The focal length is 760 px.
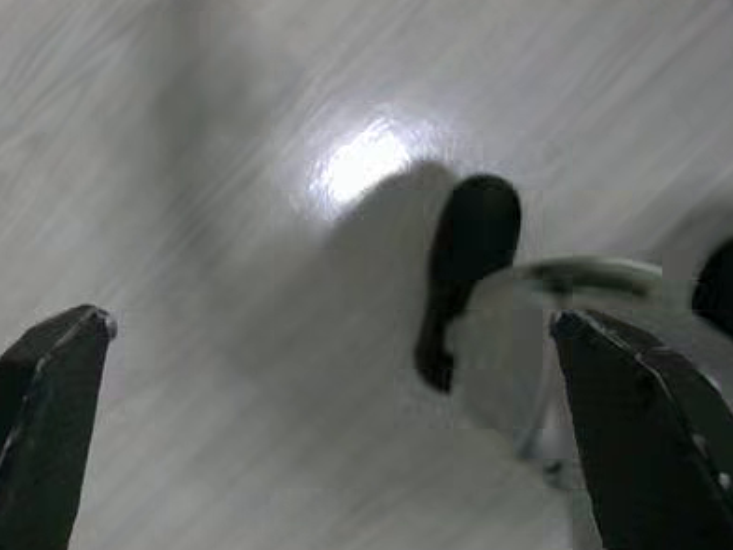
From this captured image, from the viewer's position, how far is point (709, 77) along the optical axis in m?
0.62

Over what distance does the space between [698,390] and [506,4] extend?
1.874 ft

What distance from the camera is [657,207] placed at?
63.3 centimetres

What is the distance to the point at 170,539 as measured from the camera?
67.7 cm

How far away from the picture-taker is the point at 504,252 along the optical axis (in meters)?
0.64

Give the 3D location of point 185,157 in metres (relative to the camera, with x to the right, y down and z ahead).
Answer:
(-0.152, -0.099, 0.628)

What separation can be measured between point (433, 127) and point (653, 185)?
6.99 inches

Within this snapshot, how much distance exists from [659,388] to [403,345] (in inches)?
22.17

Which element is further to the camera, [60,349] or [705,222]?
[705,222]

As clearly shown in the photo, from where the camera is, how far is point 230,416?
2.173ft

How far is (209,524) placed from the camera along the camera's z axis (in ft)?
2.21

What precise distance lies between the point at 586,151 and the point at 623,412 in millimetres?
561

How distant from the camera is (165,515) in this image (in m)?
0.68

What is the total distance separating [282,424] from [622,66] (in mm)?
402

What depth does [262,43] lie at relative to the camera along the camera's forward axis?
0.61 m

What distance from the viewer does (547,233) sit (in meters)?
0.64

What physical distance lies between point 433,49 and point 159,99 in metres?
0.23

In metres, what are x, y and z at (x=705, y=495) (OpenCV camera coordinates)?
(0.033, 0.021, 0.081)

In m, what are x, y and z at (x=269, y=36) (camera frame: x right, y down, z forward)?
(-0.080, -0.196, 0.612)

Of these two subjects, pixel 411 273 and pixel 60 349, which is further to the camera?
pixel 411 273

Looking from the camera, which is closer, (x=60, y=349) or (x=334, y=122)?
(x=60, y=349)
